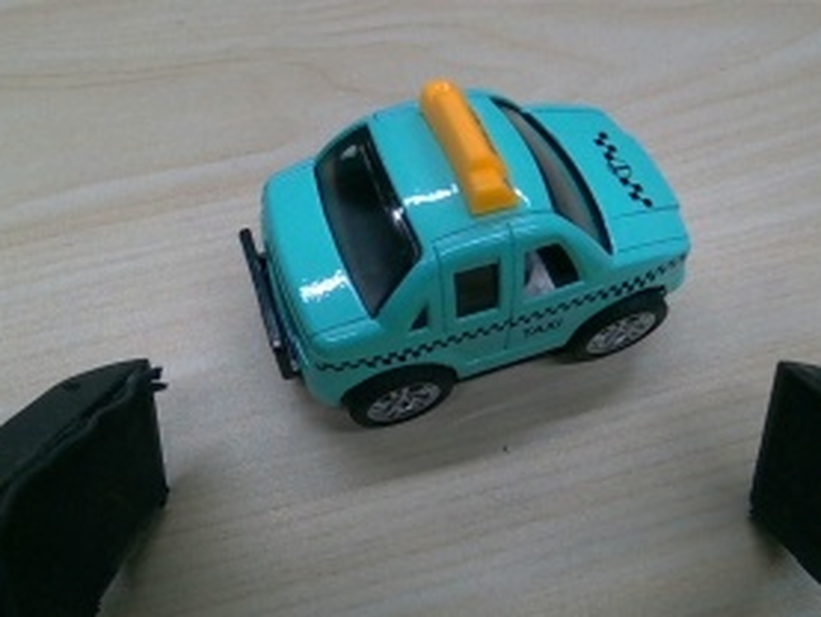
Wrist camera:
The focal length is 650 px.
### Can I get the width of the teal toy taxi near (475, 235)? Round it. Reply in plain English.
The width across the teal toy taxi near (475, 235) works out to 4 centimeters.

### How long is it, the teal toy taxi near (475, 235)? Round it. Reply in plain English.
The real-world length of the teal toy taxi near (475, 235) comes to approximately 6 centimeters.

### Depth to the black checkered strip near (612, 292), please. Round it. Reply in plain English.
From the lens, the black checkered strip near (612, 292) is about 9 centimeters away.

